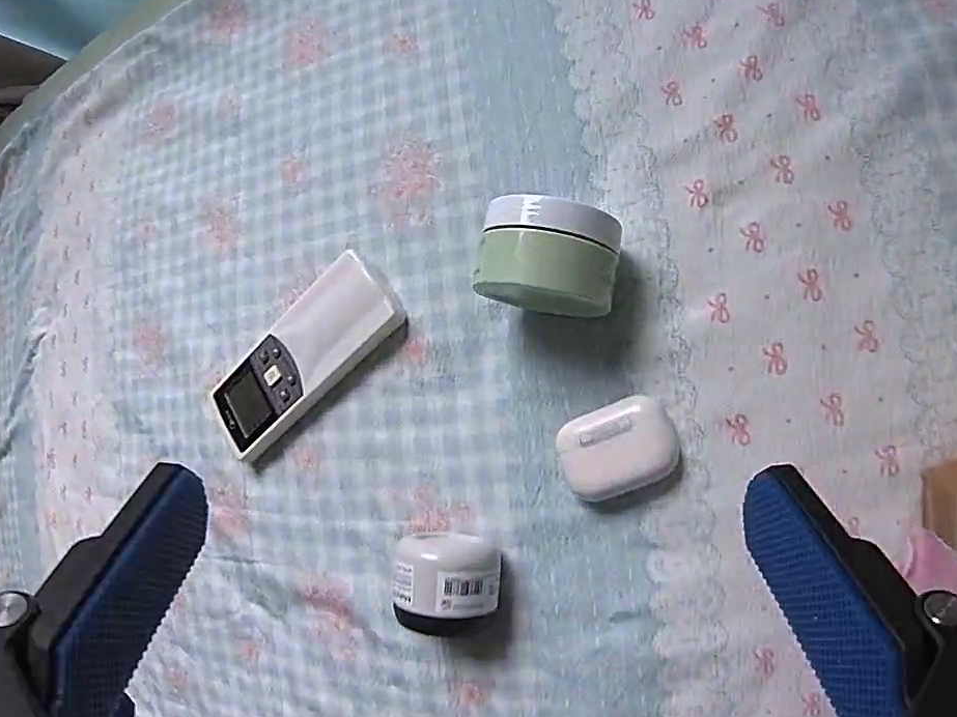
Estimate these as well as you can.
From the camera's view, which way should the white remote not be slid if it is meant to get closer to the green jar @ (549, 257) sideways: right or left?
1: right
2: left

2

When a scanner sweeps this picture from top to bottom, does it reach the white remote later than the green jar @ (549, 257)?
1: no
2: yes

2

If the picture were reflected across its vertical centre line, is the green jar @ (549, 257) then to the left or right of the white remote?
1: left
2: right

1

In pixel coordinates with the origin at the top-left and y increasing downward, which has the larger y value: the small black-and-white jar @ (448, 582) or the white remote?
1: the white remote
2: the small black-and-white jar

2

